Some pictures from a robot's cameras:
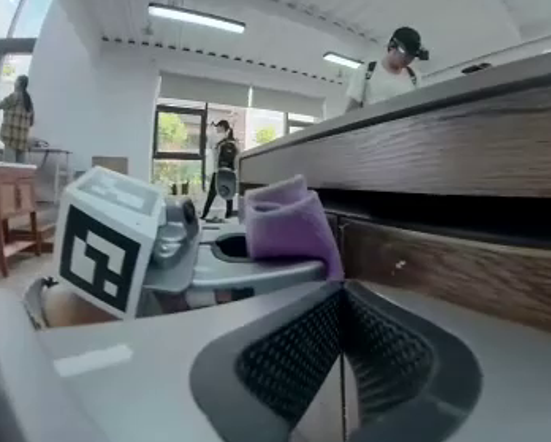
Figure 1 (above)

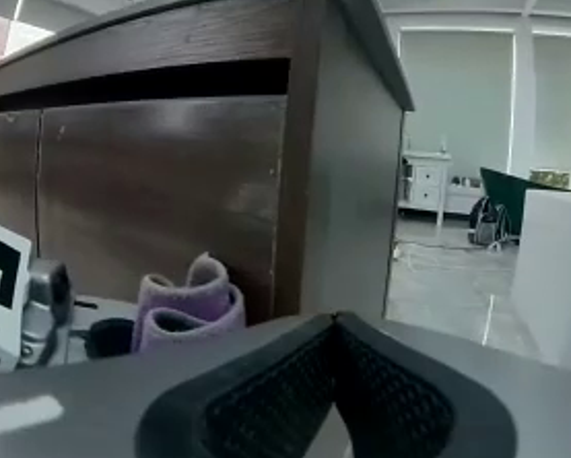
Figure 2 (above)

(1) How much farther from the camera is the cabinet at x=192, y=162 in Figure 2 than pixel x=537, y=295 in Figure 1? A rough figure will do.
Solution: 151 millimetres
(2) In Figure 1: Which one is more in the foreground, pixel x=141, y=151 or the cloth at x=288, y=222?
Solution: the cloth at x=288, y=222
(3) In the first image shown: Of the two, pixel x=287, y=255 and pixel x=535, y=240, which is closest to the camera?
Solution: pixel x=535, y=240
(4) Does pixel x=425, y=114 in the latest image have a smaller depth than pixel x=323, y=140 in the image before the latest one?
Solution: no
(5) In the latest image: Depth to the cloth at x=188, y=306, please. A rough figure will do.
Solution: 167 millimetres
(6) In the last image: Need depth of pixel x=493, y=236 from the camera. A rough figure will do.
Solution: 2341 millimetres
